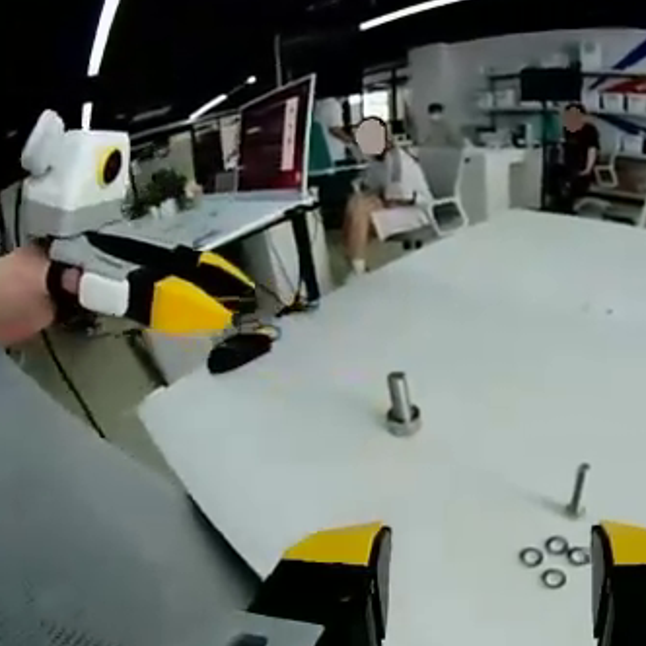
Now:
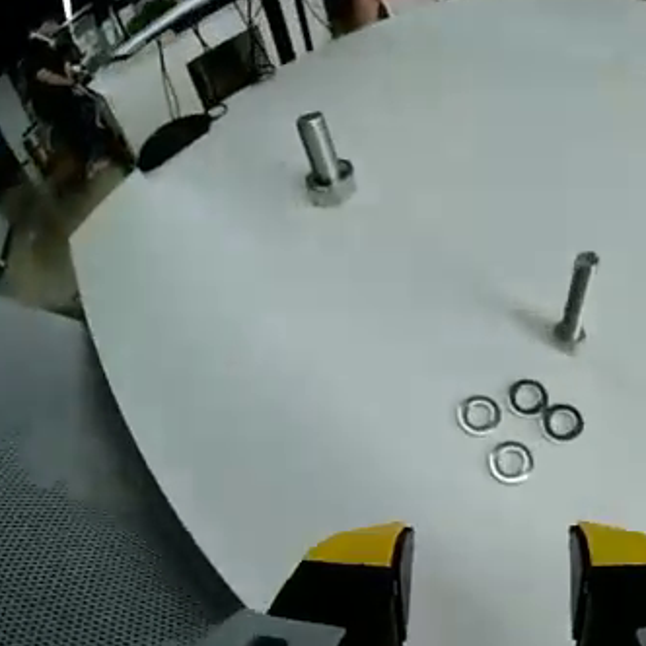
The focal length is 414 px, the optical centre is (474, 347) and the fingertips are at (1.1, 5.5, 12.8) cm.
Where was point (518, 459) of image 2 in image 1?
[557, 577]
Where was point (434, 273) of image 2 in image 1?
[487, 481]
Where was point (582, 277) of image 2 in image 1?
[582, 477]
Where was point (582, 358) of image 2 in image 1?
[585, 522]
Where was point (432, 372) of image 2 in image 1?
[489, 538]
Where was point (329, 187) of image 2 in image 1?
[403, 424]
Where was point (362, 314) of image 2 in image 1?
[444, 507]
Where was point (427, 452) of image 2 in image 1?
[502, 581]
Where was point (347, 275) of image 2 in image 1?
[428, 484]
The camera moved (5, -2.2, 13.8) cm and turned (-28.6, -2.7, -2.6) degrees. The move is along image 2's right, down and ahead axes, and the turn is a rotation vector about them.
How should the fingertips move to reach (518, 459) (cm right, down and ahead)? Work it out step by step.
Same point in image 1: (557, 577)
Lens distortion: too large to triangulate
Depth by eye ≈ 17.1 cm
Right of the camera ≈ 1.9 cm
Down from the camera ≈ 4.8 cm
Offset = (right, down, depth) - fingertips = (1.9, 4.8, 17.1) - (1.1, 5.5, 12.8) = (0.8, -0.7, 4.3) cm
If I closed now, would that point be between the fingertips? no
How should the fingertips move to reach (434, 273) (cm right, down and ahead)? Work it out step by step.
Same point in image 1: (487, 481)
Lens distortion: small
Without the rotation = (487, 481) rotated by (28.6, 2.7, 2.6) degrees = (505, 270)
Disparity in x = 505 - 434 = 71 px
Pixels from centre = 505 - 474 = 31 px
Depth = (focal length * move right - pixels from centre * move ahead) / disparity = (414 * 5 - 31 * 13.8) / 71 = (2070 - 427.8) / 71 = 1642.2 / 71 = 23.1 cm
Right of the camera = (x - centre x) * depth / focal length = (434 - 474) * 23.1 / 414 = -2.2 cm
Down from the camera = (y - centre y) * depth / focal length = (273 - 347) * 23.1 / 414 = -4.1 cm
Offset = (right, down, depth) - fingertips = (-2.2, -4.1, 23.1) - (1.1, 5.5, 12.8) = (-3.3, -9.6, 10.3) cm
If I closed now, would that point be between the fingertips? no
